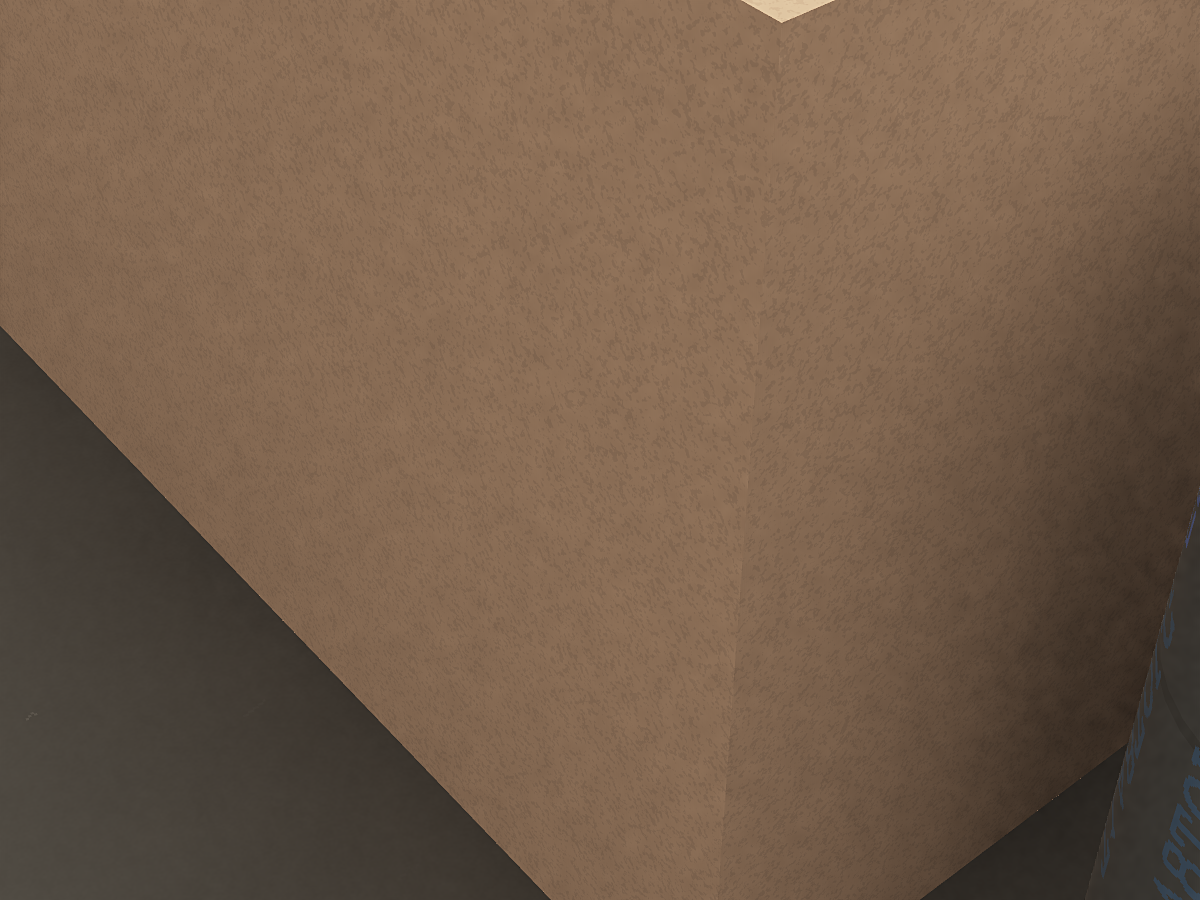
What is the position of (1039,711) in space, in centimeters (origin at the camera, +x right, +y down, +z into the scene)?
(6.7, 4.0, 30.0)

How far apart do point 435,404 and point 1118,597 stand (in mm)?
109

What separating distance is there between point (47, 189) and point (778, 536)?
18.9cm

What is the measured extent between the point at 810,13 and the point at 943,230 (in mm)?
41

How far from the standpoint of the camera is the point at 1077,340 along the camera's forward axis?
0.244 meters

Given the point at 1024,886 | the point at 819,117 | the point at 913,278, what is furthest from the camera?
the point at 1024,886

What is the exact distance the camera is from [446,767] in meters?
0.320

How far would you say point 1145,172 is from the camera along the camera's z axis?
0.764ft

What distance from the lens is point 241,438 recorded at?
331mm

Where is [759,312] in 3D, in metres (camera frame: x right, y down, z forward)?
(0.016, -0.014, 0.197)

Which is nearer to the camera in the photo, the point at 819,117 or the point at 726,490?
the point at 819,117

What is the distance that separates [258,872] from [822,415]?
0.473 ft

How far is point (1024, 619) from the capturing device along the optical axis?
27.8 centimetres

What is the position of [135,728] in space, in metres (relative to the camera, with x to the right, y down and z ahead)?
(-0.079, 0.048, 0.335)

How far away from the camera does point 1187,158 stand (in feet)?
0.780

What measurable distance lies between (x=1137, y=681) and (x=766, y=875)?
0.087m

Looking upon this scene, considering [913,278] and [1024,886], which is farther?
[1024,886]

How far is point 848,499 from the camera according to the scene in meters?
0.228

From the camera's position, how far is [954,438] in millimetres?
237

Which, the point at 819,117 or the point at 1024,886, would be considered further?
the point at 1024,886

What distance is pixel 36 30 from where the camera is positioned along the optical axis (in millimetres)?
325

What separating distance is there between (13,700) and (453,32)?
0.564 ft

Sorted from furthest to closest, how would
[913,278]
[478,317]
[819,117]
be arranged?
[478,317], [913,278], [819,117]
